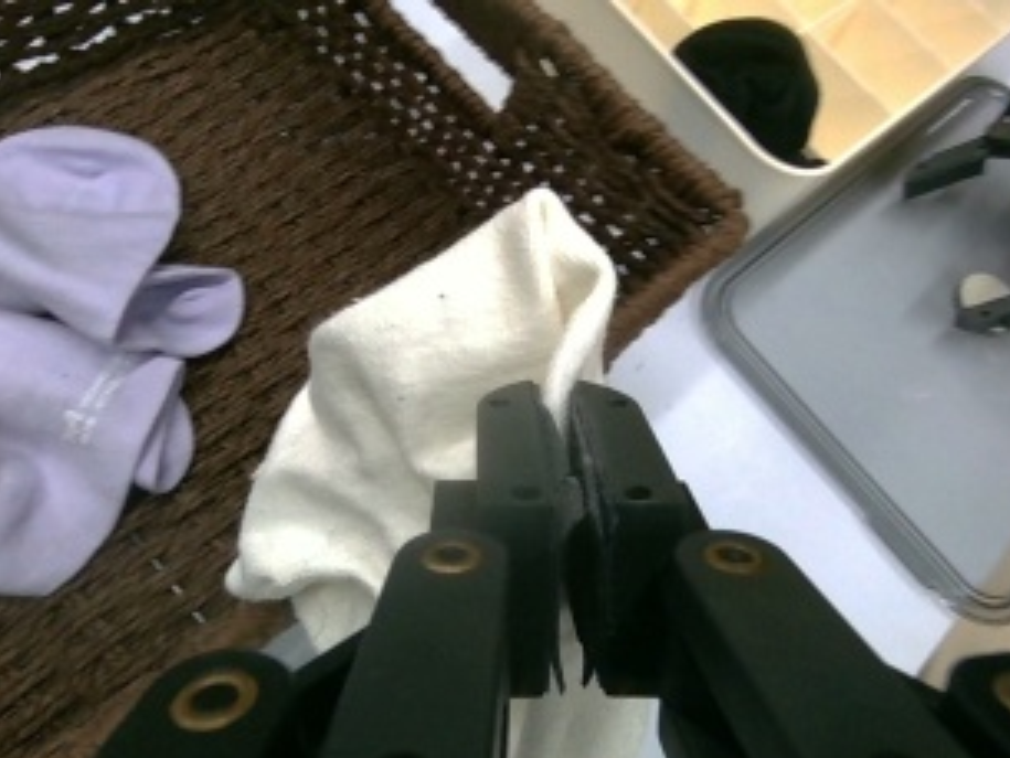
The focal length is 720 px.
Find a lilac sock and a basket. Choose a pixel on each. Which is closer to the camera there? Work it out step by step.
Lilac sock: pixel (77, 405), depth: about 24.4 cm
Basket: pixel (336, 143), depth: about 32.7 cm
Depths: 24.4 < 32.7
Closer: lilac sock
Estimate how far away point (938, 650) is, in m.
0.305
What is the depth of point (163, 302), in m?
0.272
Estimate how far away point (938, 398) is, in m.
0.352
